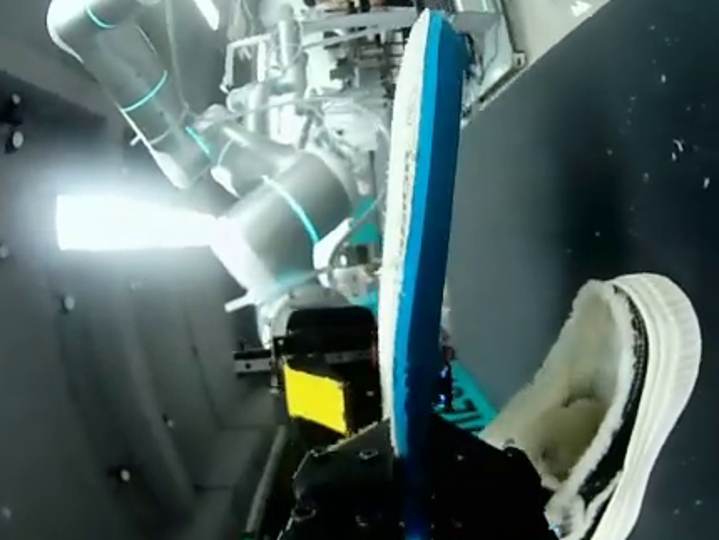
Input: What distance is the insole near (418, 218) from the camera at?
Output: 0.073 m
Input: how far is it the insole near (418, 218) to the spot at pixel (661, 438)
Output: 0.204 m
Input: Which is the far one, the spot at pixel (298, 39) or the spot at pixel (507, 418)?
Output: the spot at pixel (298, 39)
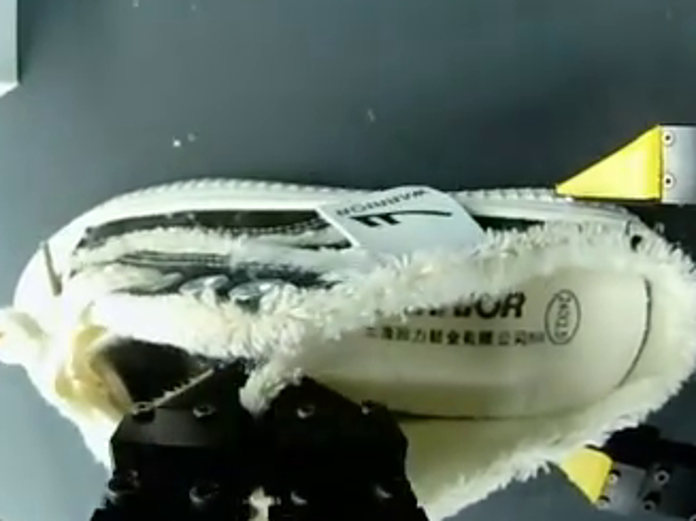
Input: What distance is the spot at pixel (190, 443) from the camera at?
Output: 0.077 m
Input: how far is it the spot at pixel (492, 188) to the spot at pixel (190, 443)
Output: 0.127 m
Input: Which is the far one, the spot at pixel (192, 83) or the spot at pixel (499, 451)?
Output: the spot at pixel (192, 83)
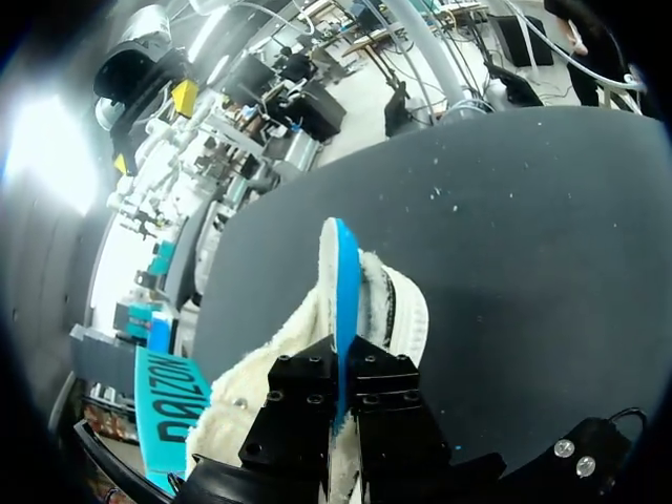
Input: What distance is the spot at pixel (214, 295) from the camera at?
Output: 0.428 m
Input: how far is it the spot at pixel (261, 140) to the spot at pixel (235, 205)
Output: 1.022 m
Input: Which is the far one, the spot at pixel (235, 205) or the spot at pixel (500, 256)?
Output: the spot at pixel (235, 205)
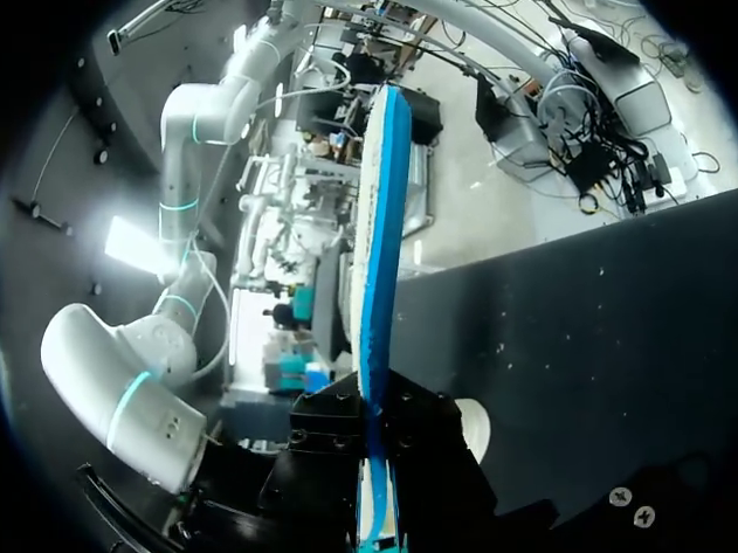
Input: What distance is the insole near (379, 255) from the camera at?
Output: 0.072 m
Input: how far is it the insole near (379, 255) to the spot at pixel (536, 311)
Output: 0.212 m
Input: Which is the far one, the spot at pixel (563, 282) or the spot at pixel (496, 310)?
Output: the spot at pixel (496, 310)
